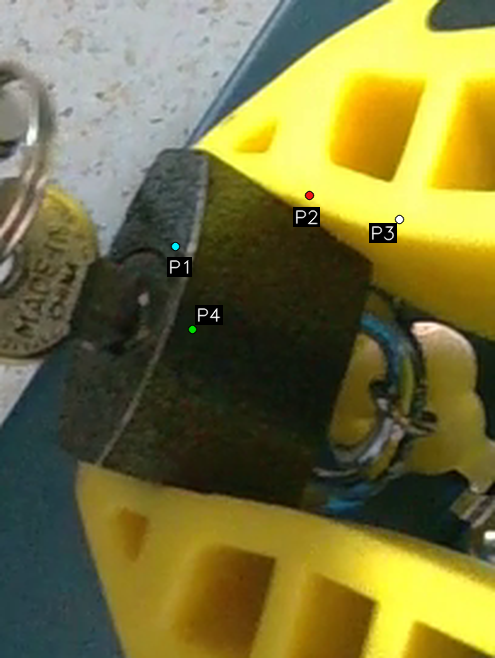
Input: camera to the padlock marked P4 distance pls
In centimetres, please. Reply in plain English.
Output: Looks like 8 centimeters.
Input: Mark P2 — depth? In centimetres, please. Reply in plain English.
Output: 9 centimeters or so.
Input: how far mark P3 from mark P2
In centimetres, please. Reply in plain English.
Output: ~1 centimeter
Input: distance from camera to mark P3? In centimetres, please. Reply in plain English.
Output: The depth is 8 centimeters.
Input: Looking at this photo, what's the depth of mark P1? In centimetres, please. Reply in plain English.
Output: I'd say 9 centimeters.
